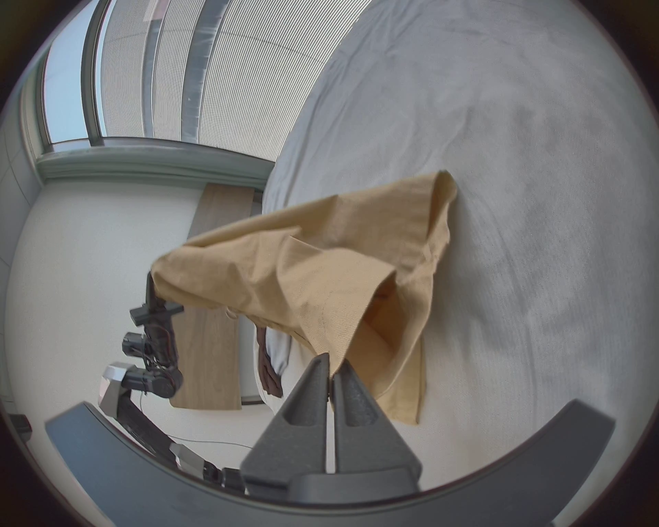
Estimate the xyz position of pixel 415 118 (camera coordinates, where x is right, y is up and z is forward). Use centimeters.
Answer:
(10.2, 17.2, 16.1)

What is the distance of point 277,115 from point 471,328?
1.354 metres

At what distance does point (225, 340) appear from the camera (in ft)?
2.737

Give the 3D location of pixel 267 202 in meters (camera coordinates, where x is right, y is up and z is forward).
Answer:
(-0.391, 0.395, 1.069)

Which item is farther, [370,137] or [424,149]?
[370,137]

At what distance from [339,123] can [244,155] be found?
108.9 centimetres

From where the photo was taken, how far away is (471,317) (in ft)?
0.355

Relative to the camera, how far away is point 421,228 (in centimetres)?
13.9

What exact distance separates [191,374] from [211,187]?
4.175ft

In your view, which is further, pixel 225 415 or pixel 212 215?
pixel 212 215

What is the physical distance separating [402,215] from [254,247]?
15.4 centimetres

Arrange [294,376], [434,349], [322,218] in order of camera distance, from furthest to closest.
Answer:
[294,376]
[322,218]
[434,349]

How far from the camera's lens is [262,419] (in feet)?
2.189

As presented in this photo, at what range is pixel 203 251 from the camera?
19.5cm

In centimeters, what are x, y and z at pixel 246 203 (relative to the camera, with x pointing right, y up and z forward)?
(-61.5, 45.5, 122.8)

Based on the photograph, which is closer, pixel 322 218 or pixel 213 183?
pixel 322 218

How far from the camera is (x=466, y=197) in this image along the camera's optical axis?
0.385ft

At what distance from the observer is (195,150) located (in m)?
0.910

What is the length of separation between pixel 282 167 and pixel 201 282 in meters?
0.871

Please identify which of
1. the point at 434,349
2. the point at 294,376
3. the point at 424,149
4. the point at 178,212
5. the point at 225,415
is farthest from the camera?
the point at 178,212

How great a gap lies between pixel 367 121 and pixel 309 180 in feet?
0.763

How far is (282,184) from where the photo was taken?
28.47 inches

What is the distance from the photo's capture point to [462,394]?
0.098 m
